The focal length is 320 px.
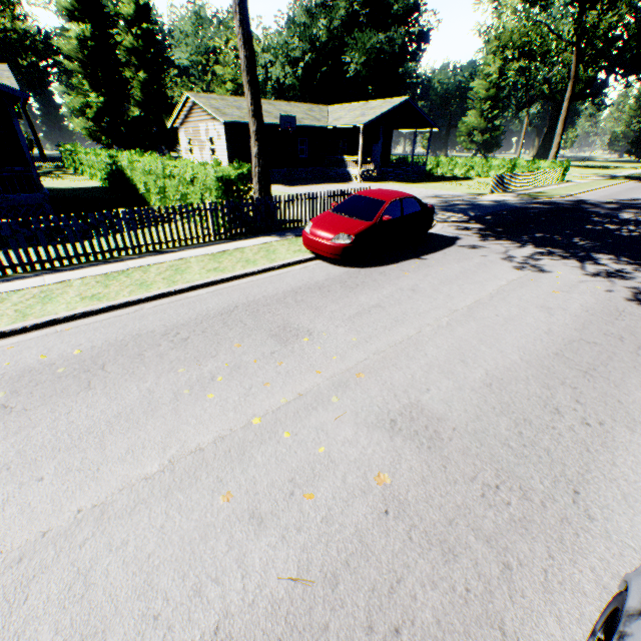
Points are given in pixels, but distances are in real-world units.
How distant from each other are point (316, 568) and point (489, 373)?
138 inches

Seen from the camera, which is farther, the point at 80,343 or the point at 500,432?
the point at 80,343

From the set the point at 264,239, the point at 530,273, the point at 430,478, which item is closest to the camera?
the point at 430,478

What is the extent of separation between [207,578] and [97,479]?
5.14 ft

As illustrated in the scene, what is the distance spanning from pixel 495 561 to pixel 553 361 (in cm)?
351

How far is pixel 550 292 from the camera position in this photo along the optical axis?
7.30 m

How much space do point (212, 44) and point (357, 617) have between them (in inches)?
2960

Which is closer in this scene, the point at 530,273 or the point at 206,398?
the point at 206,398

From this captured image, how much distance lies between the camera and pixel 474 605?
7.59 ft

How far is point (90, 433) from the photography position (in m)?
3.66

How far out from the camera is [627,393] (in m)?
4.34

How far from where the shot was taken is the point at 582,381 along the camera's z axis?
179 inches

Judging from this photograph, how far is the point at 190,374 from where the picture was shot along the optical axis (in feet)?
15.1

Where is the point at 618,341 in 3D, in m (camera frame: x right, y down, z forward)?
(5.12, 0.35, 5.50)

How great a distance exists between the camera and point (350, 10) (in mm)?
39875

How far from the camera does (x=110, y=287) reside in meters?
7.11

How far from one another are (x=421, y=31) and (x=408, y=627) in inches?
2087

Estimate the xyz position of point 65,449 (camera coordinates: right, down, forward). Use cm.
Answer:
(-275, 139, 346)

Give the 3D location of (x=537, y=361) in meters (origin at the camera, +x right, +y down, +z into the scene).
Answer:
(3.36, 0.63, 4.96)

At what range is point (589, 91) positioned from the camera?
74938 millimetres

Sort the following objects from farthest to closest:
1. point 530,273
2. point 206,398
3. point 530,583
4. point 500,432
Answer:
1. point 530,273
2. point 206,398
3. point 500,432
4. point 530,583

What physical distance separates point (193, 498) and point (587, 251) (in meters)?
12.6

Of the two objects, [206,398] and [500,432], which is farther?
[206,398]
